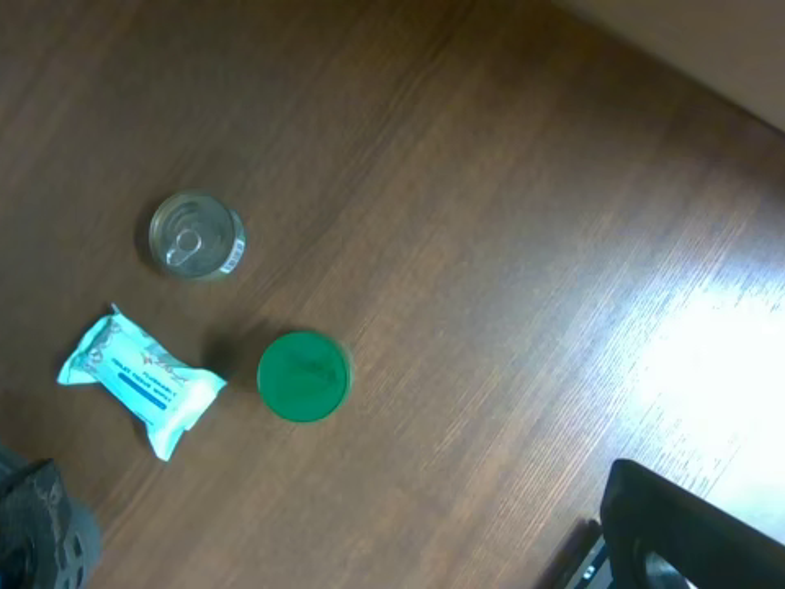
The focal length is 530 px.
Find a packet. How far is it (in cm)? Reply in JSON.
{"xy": [165, 390], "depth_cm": 43.6}
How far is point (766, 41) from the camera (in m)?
0.377
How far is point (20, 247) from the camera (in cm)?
49.5
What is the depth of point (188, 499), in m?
0.464
